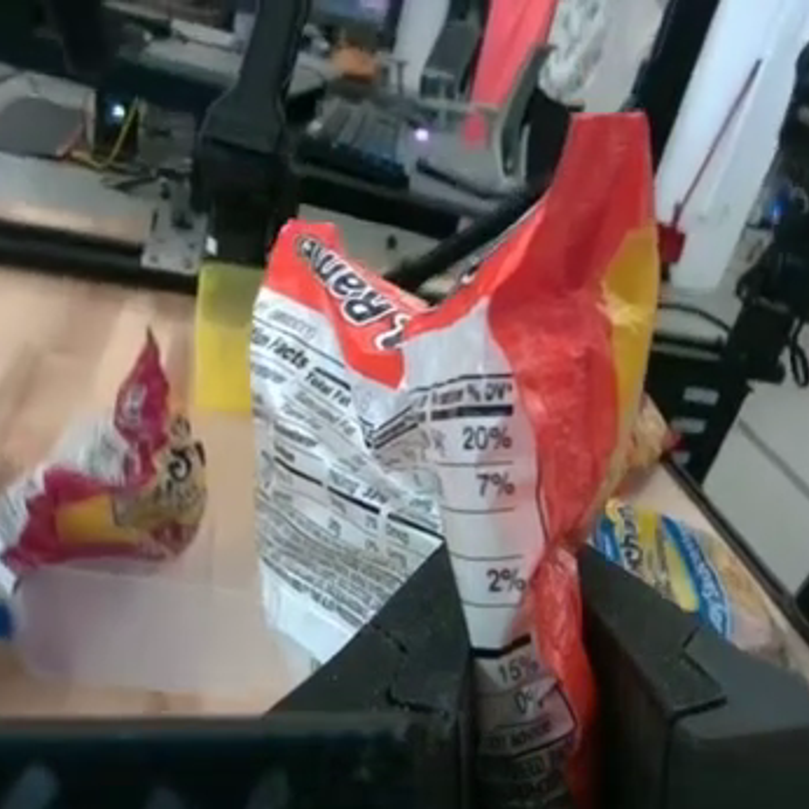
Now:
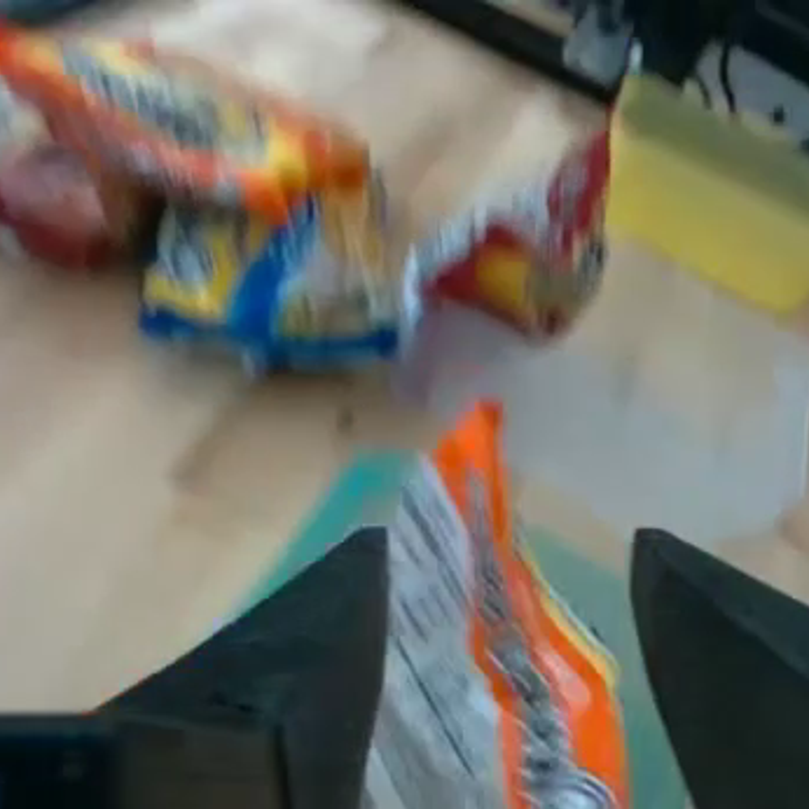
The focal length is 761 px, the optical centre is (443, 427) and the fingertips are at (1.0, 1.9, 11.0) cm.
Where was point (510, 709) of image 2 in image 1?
out of view
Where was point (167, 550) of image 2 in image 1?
out of view
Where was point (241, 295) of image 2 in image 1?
out of view
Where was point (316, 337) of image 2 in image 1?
out of view
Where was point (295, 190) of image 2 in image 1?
out of view
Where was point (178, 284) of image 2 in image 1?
out of view
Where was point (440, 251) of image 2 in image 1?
[17, 517]
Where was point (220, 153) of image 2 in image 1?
out of view
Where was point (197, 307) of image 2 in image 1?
out of view
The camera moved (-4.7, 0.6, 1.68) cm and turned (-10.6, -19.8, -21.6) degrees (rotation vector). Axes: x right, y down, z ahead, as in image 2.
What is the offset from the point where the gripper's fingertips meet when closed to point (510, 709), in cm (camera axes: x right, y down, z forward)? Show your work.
Match in image 1: out of view, so can't triangulate
Estimated depth ≈ 19.5 cm
Right of the camera = (x − centre x) × depth ÷ focal length = (510 − 443) × 19.5 ÷ 761 = 1.7 cm
Down from the camera = (y − centre y) × depth ÷ focal length = (709 − 427) × 19.5 ÷ 761 = 7.2 cm
From the fingertips = (right, down, depth) − fingertips = (1.7, 7.2, 19.5) − (1.0, 1.9, 11.0) = (0.7, 5.3, 8.5) cm
Would the fingertips close on that exact spot? no
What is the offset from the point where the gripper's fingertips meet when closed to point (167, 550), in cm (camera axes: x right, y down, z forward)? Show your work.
Match in image 1: out of view, so can't triangulate
Estimated depth ≈ 26.9 cm
Right of the camera = (x − centre x) × depth ÷ focal length = (167 − 443) × 26.9 ÷ 761 = -9.8 cm
Down from the camera = (y − centre y) × depth ÷ focal length = (550 − 427) × 26.9 ÷ 761 = 4.3 cm
From the fingertips = (right, down, depth) − fingertips = (-9.8, 4.3, 26.9) − (1.0, 1.9, 11.0) = (-10.8, 2.4, 15.9) cm
Would the fingertips close on that exact spot? no
